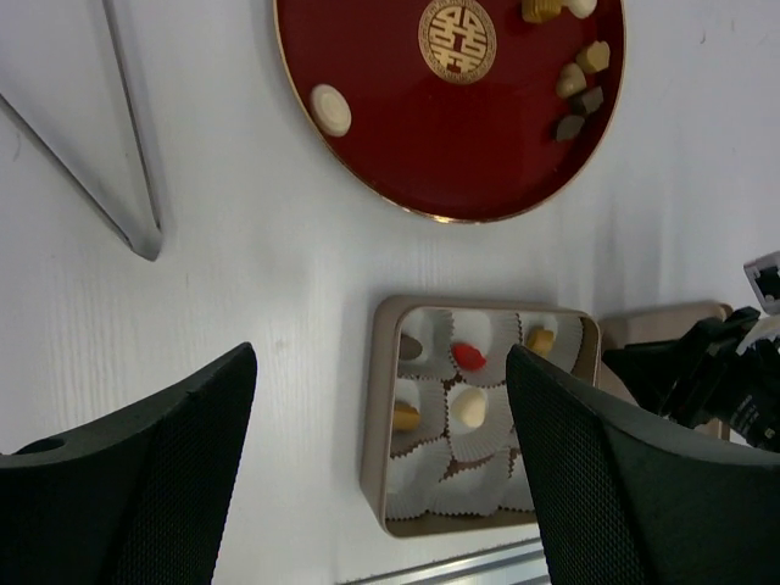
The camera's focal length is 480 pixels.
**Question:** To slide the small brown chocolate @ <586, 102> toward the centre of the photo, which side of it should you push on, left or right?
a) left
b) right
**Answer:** b) right

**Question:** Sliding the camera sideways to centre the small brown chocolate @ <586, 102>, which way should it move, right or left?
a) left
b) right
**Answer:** b) right

